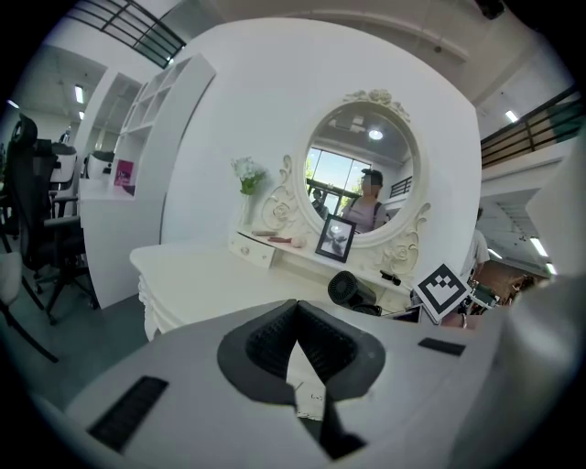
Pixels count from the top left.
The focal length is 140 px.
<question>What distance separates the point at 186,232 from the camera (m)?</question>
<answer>The point at 186,232 sits about 0.752 meters away.</answer>
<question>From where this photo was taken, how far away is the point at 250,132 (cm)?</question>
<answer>About 57.0 centimeters from the camera.</answer>
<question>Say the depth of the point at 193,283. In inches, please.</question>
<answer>I'd say 10.0 inches.</answer>
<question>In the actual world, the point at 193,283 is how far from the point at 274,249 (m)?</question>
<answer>Roughly 0.241 meters in a straight line.</answer>
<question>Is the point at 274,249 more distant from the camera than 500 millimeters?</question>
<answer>No</answer>
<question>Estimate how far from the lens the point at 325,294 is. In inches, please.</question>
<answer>Close to 15.5 inches.</answer>
